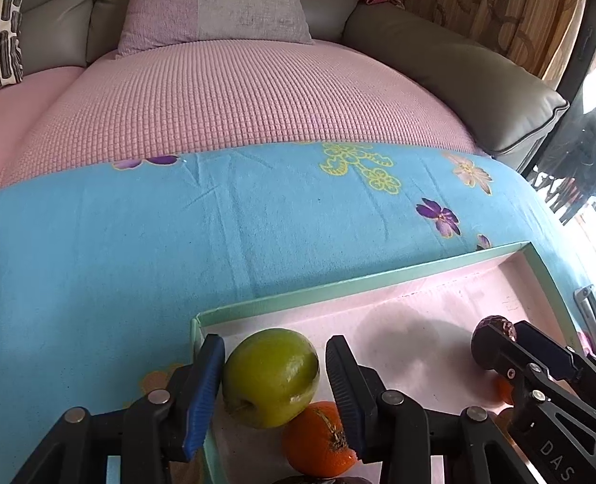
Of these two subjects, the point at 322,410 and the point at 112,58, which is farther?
the point at 112,58

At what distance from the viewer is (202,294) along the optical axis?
158 millimetres

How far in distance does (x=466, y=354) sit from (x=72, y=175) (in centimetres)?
33.9

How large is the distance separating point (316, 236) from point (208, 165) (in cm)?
10.8

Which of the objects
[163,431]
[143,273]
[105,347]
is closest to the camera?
[163,431]

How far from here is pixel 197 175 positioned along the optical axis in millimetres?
216

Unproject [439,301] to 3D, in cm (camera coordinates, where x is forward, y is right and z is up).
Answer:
(18.4, 9.9, -4.0)

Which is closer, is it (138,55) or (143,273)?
(143,273)

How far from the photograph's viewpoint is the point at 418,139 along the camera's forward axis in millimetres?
364

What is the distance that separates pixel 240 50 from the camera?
1.391ft

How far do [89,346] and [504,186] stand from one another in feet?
1.558

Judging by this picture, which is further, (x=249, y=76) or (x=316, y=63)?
(x=316, y=63)

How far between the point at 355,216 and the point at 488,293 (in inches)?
5.08

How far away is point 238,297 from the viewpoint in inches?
6.35

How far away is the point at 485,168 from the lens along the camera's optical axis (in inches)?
13.65

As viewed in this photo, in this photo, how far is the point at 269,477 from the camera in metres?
0.102

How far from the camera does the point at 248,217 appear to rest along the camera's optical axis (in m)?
0.198

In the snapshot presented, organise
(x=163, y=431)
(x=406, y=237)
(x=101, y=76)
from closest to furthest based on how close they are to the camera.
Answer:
(x=163, y=431) < (x=406, y=237) < (x=101, y=76)

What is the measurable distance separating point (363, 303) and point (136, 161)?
0.705 ft

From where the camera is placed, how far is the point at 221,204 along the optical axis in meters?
0.201

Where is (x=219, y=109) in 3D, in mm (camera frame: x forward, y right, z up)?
(293, -84, 149)

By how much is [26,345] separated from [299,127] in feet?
1.057

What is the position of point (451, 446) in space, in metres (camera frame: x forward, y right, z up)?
(0.060, 0.047, -0.057)
